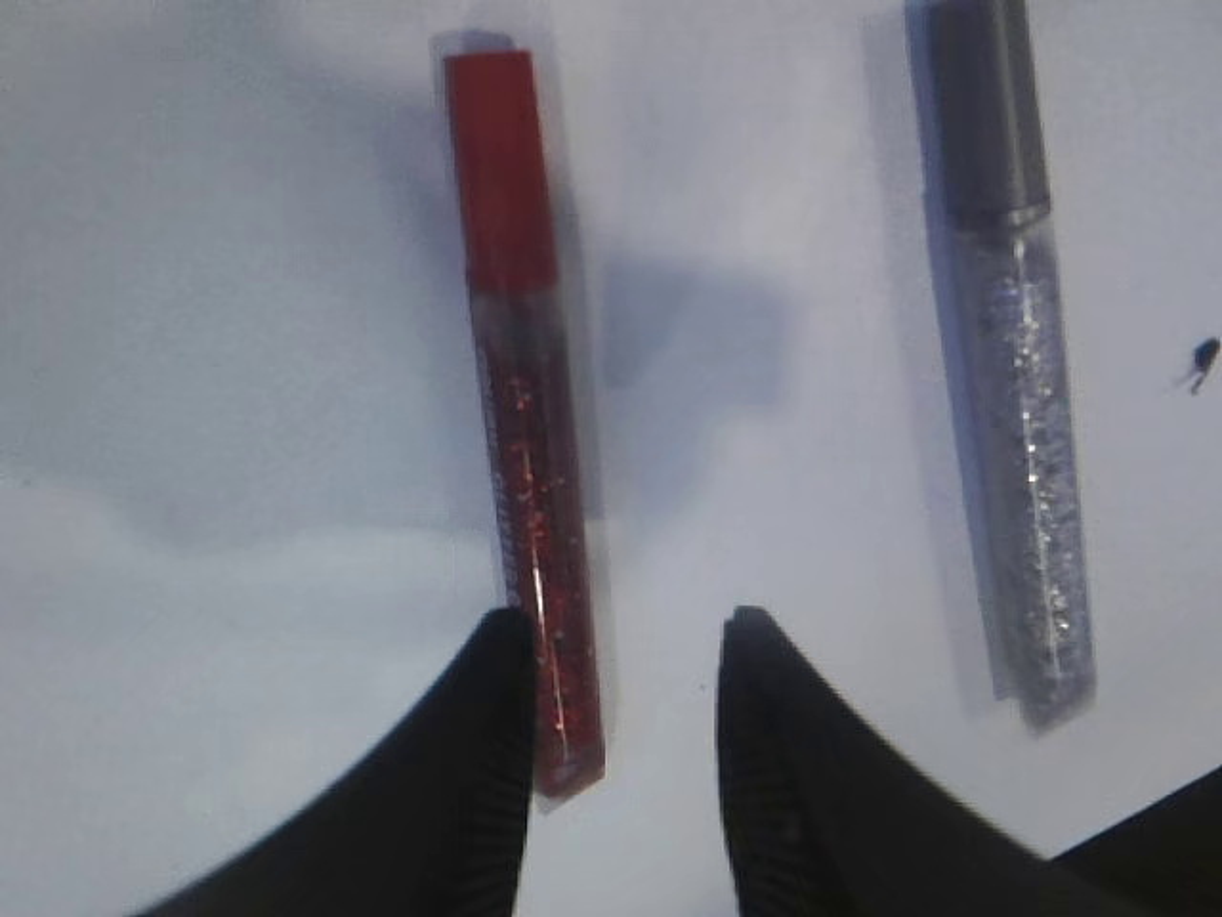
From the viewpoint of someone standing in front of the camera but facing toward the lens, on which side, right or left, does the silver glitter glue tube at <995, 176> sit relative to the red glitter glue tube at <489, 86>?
left

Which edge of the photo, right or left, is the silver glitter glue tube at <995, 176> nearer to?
right

